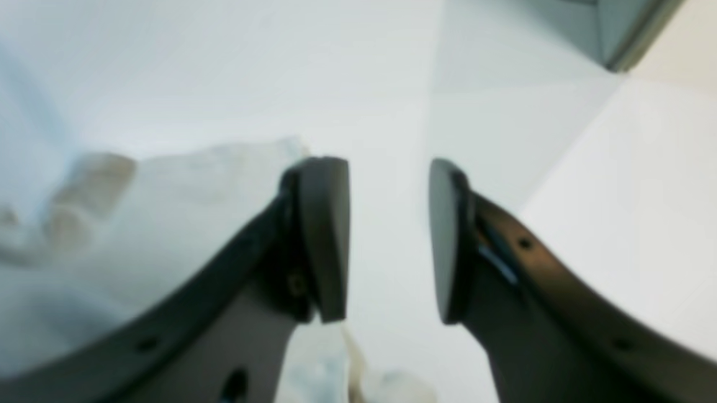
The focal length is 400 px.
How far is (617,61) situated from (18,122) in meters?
0.470

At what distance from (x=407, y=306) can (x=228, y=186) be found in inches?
5.45

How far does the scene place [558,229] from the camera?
0.262 m

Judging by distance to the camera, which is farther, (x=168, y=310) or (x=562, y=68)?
(x=562, y=68)

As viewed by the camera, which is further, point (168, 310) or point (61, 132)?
point (61, 132)

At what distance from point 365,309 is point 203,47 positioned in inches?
9.58

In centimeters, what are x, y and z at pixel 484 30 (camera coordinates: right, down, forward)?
(11.6, -15.6, 35.6)

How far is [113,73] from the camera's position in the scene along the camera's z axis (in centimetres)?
30.8

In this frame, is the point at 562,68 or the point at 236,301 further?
the point at 562,68

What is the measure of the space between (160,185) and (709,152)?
41.6 centimetres

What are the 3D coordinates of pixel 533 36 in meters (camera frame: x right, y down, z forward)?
(0.162, -0.153, 0.355)

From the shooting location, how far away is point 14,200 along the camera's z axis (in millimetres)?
255

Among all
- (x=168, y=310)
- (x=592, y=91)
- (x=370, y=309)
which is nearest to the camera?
(x=168, y=310)

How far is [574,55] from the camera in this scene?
1.137ft

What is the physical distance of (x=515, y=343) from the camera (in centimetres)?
7.4

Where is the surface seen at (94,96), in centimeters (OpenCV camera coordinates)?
(-18.8, -7.5, 29.8)

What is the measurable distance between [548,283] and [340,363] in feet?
0.579

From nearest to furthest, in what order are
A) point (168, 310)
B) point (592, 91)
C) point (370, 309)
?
1. point (168, 310)
2. point (370, 309)
3. point (592, 91)

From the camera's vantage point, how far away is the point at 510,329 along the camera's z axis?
75 millimetres

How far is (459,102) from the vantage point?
313 mm

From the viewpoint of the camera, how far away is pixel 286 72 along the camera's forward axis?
0.319 m

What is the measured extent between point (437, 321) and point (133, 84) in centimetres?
27.5

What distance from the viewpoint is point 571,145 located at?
0.297 m
